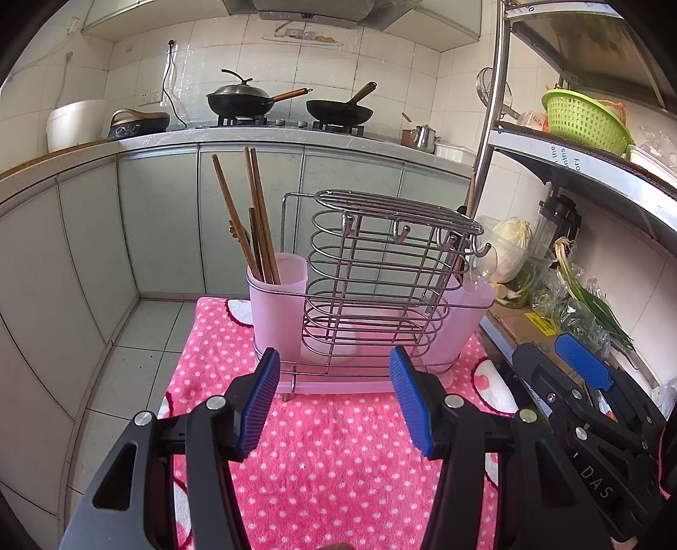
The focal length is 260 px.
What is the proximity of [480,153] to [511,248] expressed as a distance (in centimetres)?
24.4

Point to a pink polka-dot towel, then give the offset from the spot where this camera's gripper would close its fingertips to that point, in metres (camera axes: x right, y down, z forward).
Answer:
[329, 456], offset (-0.007, 0.155, 0.117)

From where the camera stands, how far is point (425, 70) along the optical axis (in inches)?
44.78

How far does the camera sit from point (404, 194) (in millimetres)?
1018

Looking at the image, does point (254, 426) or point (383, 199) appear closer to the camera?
point (254, 426)

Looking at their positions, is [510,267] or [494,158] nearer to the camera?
[510,267]

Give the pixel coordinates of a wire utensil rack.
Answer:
[381, 271]

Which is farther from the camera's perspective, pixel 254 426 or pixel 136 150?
pixel 136 150

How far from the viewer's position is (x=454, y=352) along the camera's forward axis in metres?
0.30

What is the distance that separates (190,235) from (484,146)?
3.482 feet

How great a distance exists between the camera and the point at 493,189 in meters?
0.92

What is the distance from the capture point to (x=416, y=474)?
23.6cm

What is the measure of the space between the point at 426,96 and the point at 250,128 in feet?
3.86

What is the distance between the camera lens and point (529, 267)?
510 mm

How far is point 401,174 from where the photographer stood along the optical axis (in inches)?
38.01

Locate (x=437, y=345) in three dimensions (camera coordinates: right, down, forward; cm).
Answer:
(12.6, 7.3, 30.3)

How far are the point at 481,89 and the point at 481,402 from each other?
70.5 cm

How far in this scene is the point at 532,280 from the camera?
0.51 metres

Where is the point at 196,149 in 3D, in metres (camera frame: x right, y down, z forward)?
(-0.514, -0.503, 0.758)
